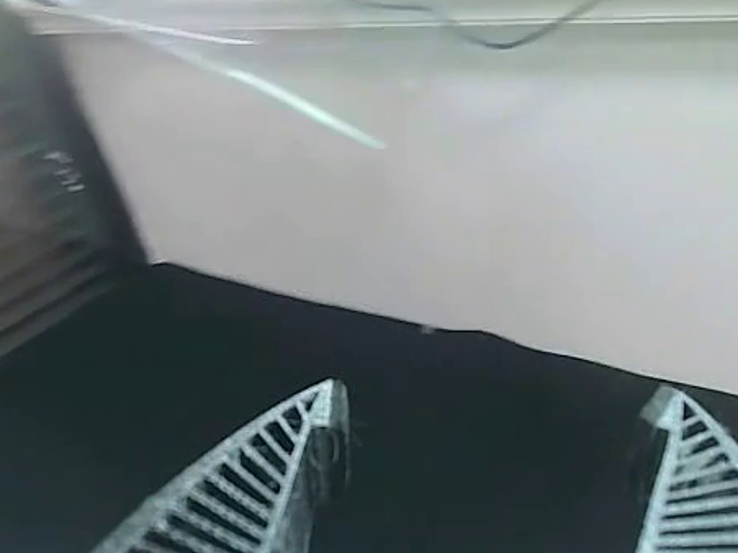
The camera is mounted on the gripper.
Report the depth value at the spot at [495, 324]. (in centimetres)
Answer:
around 55.4 cm
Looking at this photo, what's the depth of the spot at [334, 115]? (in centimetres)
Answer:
around 51.0 cm
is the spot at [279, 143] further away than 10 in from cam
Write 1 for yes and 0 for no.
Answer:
1
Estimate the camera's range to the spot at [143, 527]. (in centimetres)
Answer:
around 9.5 cm
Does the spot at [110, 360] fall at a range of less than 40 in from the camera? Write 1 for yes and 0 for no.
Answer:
1
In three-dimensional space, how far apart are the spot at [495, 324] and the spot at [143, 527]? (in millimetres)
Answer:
around 476 mm
